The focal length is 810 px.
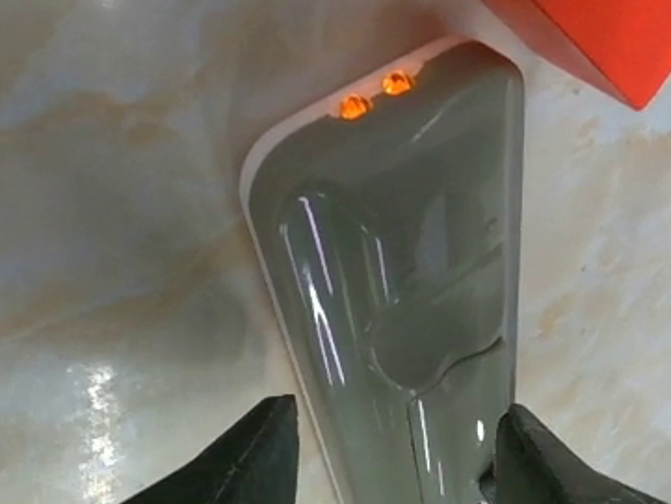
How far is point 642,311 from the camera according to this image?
253mm

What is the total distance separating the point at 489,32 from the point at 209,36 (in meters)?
0.054

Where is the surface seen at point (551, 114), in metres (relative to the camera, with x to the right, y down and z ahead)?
(0.045, -0.028, 0.165)

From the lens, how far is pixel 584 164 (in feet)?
0.604

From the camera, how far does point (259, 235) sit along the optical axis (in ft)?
0.404

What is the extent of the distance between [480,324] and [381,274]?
0.030 meters

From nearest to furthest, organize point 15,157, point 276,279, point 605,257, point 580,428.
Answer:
point 15,157, point 276,279, point 605,257, point 580,428

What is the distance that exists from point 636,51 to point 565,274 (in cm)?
9.1

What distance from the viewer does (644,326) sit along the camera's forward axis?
0.851 ft

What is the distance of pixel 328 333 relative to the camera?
0.134m

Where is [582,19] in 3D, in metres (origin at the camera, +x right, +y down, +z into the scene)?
(0.035, -0.033, 0.114)

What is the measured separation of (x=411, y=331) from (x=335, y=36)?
0.051m

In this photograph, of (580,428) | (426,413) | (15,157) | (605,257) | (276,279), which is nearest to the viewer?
(15,157)

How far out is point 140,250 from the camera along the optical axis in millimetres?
124

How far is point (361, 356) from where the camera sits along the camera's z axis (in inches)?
5.45

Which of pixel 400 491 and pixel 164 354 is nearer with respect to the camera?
pixel 164 354

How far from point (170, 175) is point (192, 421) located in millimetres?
54

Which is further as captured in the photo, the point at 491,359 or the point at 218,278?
the point at 491,359

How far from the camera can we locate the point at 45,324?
12.2 centimetres

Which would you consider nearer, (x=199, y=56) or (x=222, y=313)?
(x=199, y=56)

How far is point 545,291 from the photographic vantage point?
206 millimetres

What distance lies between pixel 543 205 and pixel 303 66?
0.081 metres

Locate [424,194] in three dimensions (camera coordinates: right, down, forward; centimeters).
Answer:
(1.4, -0.9, 12.5)
